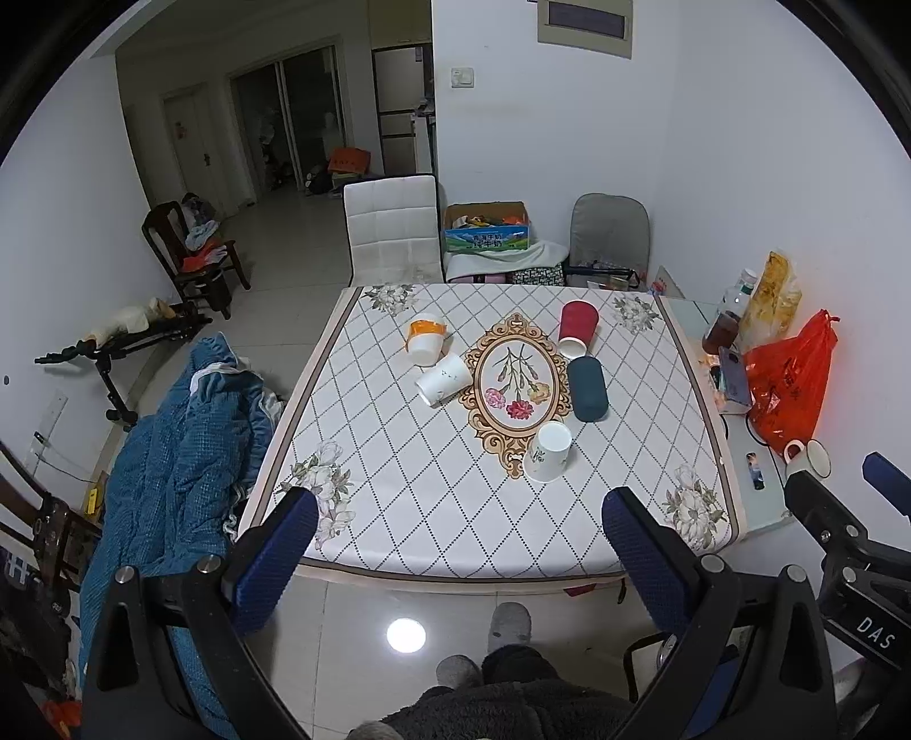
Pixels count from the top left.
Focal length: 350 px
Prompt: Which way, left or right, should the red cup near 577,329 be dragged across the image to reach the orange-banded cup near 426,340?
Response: left

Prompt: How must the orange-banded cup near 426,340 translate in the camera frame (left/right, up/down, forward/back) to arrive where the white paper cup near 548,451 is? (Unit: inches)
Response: right by 7.6, down by 7.3 and back by 7.5

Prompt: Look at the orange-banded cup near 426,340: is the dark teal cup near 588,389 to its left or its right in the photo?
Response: right

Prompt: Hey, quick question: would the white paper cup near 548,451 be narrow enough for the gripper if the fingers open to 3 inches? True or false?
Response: true

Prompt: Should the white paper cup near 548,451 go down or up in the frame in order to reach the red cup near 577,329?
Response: up

